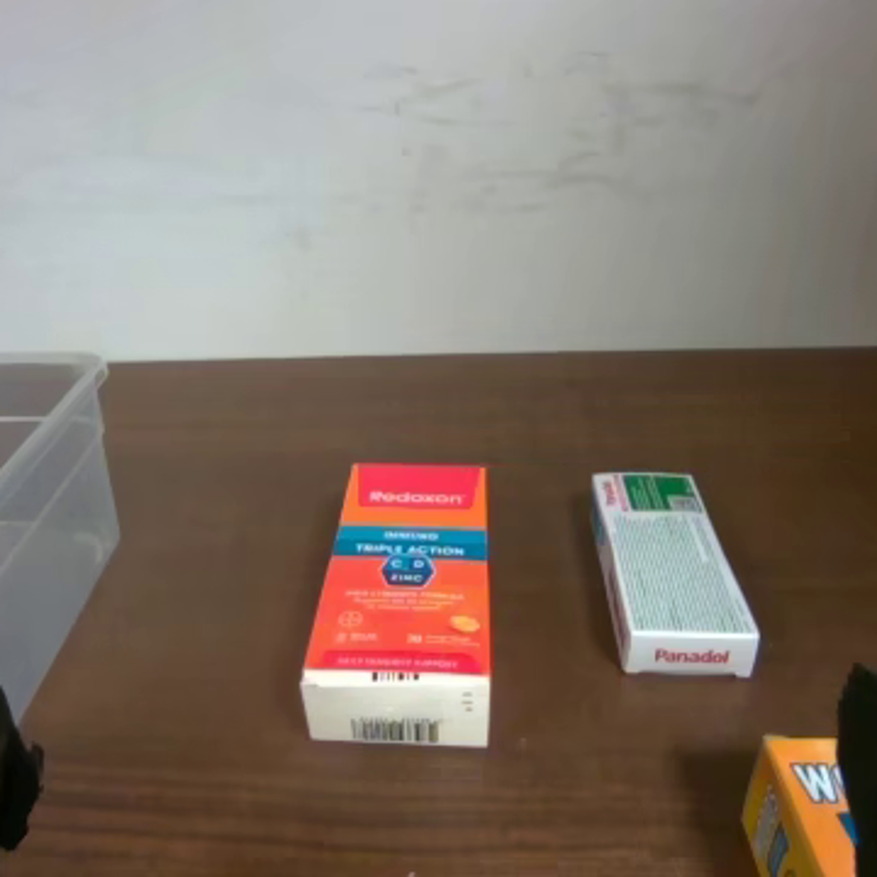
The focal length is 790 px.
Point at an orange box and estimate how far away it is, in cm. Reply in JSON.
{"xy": [393, 685], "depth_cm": 28.2}
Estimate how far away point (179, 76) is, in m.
0.546
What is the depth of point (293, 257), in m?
0.606
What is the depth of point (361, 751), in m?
0.303
